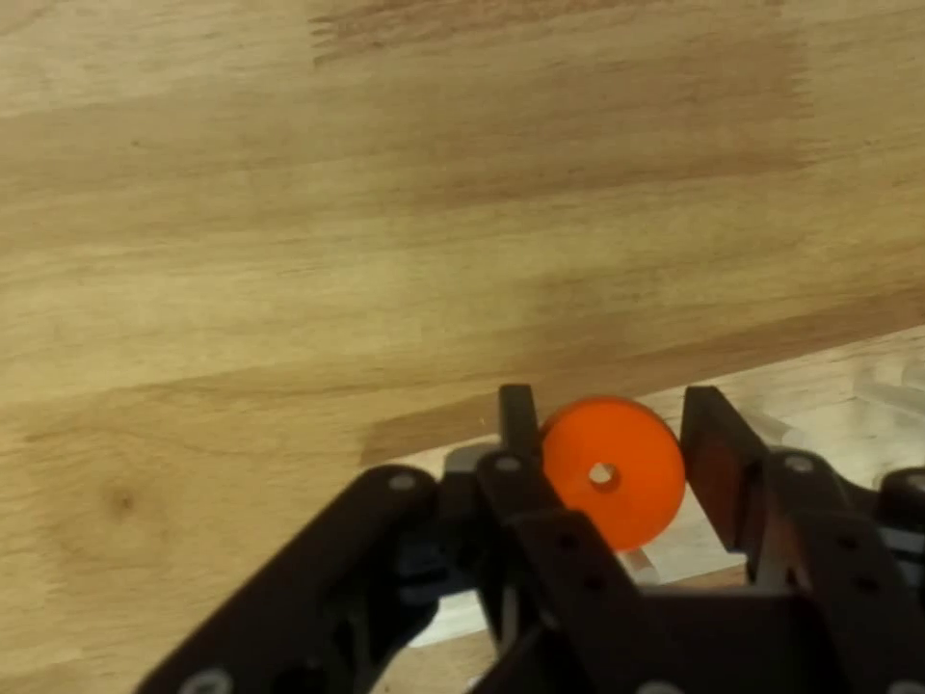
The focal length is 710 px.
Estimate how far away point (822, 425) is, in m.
0.21
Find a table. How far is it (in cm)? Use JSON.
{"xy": [198, 242], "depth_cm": 19.7}
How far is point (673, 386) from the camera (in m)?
0.21
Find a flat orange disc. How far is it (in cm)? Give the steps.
Location: (644, 472)
Edges: (561, 410), (671, 520)
Size in the image = √((671 - 561)² + (520 - 410)²) = 156 px
Physical size ≈ 3.7 cm
Distance = focal length · physical size / size in the image = 710 · 3.7 / 156 = 16.8 cm
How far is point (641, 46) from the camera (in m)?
0.20
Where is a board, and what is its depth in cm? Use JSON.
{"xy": [814, 386], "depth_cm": 20.6}
